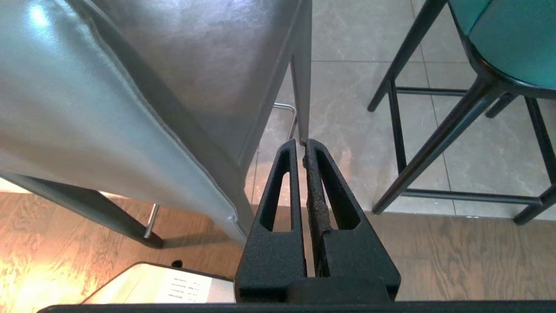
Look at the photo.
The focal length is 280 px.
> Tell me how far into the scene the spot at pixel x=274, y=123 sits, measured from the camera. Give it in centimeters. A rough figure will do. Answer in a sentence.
Looking through the camera, the spot at pixel x=274, y=123 is about 100 centimeters away.
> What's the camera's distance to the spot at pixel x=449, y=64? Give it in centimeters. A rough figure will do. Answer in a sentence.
From the viewpoint of this photo, the spot at pixel x=449, y=64 is 106 centimeters away.
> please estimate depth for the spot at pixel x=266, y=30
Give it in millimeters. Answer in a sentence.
The depth of the spot at pixel x=266, y=30 is 386 millimeters.
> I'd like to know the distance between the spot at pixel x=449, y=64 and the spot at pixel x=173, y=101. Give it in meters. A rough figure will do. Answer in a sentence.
The spot at pixel x=173, y=101 lies at a distance from the spot at pixel x=449, y=64 of about 1.18 meters.
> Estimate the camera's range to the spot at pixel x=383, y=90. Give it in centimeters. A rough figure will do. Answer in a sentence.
Measured from the camera, the spot at pixel x=383, y=90 is 87 centimeters away.
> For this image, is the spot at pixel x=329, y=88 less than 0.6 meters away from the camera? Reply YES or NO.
NO
